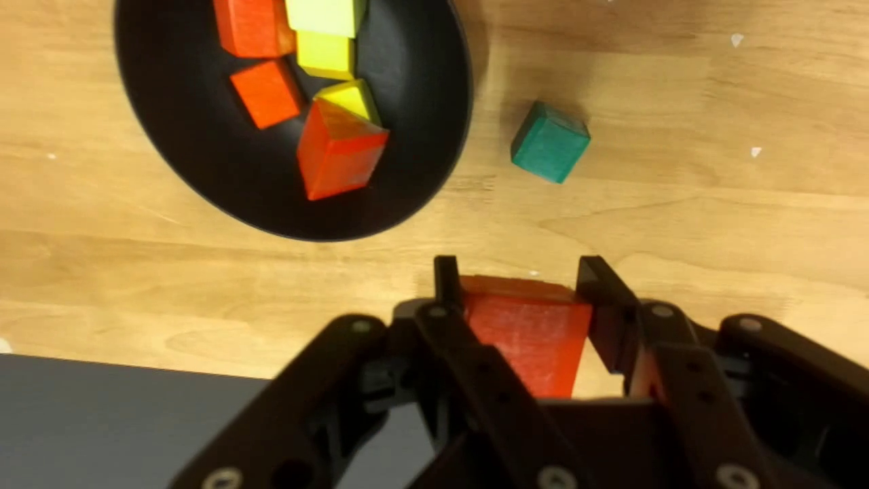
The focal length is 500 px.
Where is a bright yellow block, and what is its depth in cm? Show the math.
Position in the image: (348, 94)
Endpoints: (347, 110), (361, 79)
Apparent size = sqrt((361 - 347)**2 + (110 - 79)**2) = 34 px
Physical size ~ 1.9 cm
Distance from the camera = focal length * physical size / apparent size = 500 * 1.9 / 34 = 27.9 cm
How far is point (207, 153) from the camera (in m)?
0.29
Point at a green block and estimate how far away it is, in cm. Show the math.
Position in the image: (550, 143)
Endpoints: (520, 129), (578, 158)
Apparent size = sqrt((578 - 520)**2 + (158 - 129)**2) = 65 px
Physical size ~ 3.7 cm
Distance from the camera = focal length * physical size / apparent size = 500 * 3.7 / 65 = 28.5 cm
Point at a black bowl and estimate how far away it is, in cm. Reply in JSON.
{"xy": [231, 158], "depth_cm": 29.7}
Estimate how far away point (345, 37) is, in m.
0.26
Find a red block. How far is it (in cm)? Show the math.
Position in the image: (342, 143)
Endpoints: (317, 199), (353, 114)
Apparent size = sqrt((353 - 317)**2 + (199 - 114)**2) = 92 px
Physical size ~ 5.1 cm
Distance from the camera = focal length * physical size / apparent size = 500 * 5.1 / 92 = 27.7 cm
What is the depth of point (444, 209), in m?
0.34
